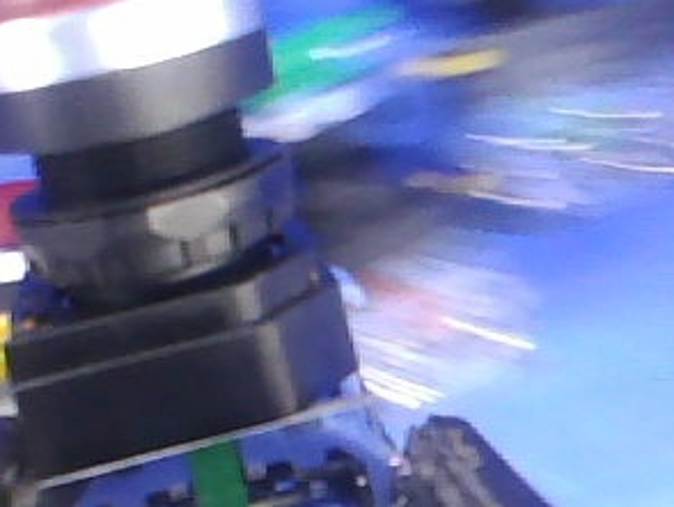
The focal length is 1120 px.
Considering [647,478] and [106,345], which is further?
[647,478]

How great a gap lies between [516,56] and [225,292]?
0.14 metres

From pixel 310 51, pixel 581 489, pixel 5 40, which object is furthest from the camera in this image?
pixel 581 489

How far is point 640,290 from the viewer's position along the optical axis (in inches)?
10.40

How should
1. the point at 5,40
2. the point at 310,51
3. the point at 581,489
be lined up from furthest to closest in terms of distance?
the point at 581,489 > the point at 310,51 > the point at 5,40

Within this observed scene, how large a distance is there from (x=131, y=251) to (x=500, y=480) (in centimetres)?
4.0

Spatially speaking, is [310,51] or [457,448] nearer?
[457,448]

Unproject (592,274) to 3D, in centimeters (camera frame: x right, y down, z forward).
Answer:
(5.7, 0.5, 26.2)

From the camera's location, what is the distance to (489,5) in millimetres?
231

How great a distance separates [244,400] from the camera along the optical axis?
10.7 cm

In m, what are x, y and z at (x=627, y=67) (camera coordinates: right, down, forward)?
(0.058, -0.038, 0.235)

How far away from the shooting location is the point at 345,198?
8.80 inches

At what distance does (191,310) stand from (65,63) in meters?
0.03

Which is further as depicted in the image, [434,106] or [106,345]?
[434,106]

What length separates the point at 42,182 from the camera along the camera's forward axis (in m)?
0.11

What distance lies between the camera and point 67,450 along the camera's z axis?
0.349ft

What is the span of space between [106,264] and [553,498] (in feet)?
0.58

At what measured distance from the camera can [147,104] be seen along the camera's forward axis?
0.10 meters

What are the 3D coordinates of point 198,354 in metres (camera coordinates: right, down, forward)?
(-0.013, 0.009, 0.105)

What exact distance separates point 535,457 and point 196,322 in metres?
0.17

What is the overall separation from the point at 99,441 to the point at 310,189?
12.1 centimetres

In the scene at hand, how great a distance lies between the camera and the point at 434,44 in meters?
0.23

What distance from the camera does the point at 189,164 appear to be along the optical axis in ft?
0.34
